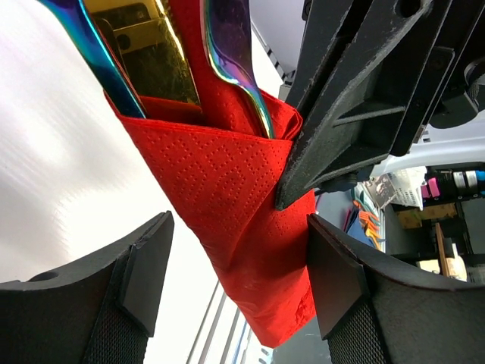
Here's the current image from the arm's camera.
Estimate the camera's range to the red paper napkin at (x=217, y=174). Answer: Along the camera's viewing axis, the red paper napkin at (x=217, y=174) is 8.1 centimetres out.
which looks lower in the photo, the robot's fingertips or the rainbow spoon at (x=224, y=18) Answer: The robot's fingertips are lower in the photo.
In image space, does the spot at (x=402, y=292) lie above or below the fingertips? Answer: In the 2D image, the spot at (x=402, y=292) is below the fingertips.
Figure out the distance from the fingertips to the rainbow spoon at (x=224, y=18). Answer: Measured at the fingertips, my distance to the rainbow spoon at (x=224, y=18) is 10.0 centimetres.
